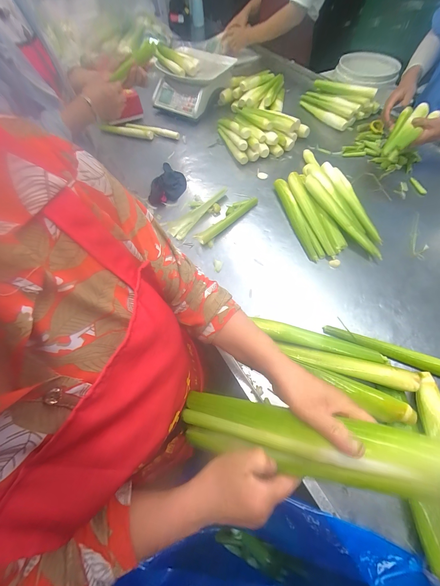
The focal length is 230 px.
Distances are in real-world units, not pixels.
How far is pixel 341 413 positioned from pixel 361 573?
28.4 cm

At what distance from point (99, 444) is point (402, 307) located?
25.50 inches

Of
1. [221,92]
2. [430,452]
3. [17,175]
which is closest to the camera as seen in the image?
[17,175]

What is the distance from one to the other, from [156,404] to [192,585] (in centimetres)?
34.6

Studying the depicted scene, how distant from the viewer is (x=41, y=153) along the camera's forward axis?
0.518 ft

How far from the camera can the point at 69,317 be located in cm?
18.1

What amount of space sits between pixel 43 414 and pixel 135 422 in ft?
0.29

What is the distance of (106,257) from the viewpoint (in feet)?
0.64

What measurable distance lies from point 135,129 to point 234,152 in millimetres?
395

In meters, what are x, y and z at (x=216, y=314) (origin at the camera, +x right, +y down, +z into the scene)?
(-0.005, 0.032, 0.337)

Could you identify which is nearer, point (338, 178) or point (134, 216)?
point (134, 216)

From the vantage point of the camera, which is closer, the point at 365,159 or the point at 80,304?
the point at 80,304

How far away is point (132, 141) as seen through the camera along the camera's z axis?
0.88m

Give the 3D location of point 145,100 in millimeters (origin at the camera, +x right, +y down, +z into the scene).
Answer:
(-305, -785, 931)

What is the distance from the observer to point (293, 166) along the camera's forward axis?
0.81m

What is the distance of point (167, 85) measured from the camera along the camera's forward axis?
894 mm

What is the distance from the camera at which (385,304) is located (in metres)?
0.55

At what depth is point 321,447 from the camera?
25.2 cm

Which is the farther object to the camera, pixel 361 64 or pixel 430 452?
pixel 361 64

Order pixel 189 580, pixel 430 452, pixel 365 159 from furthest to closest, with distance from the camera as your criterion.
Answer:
pixel 365 159 → pixel 189 580 → pixel 430 452

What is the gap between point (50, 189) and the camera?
0.16 m

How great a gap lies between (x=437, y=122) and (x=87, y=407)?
1.03 m

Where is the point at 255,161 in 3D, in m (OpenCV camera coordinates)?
(0.128, -0.471, 0.817)
